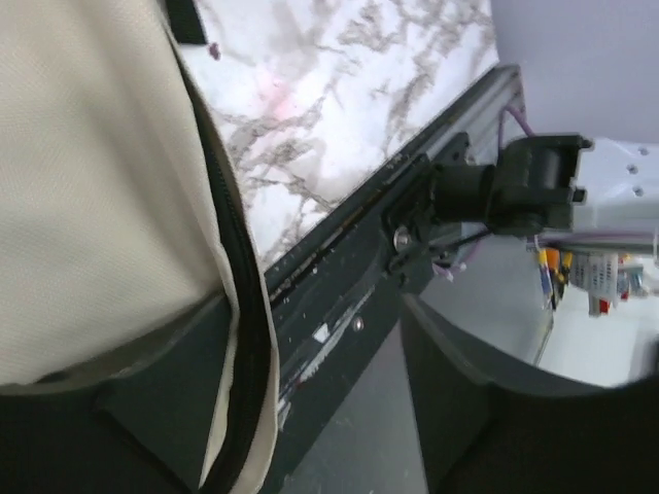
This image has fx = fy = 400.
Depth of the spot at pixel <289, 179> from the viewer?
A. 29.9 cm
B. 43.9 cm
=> A
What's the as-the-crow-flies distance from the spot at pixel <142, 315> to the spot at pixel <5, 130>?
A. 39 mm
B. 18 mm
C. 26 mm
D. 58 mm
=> D
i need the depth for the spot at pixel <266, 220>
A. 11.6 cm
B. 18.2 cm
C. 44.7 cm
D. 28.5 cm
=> D
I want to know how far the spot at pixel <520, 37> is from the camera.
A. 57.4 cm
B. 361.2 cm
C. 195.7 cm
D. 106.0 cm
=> A
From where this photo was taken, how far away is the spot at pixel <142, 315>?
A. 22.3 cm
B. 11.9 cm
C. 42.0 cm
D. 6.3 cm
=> B
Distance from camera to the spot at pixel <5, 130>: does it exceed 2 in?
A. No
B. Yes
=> B
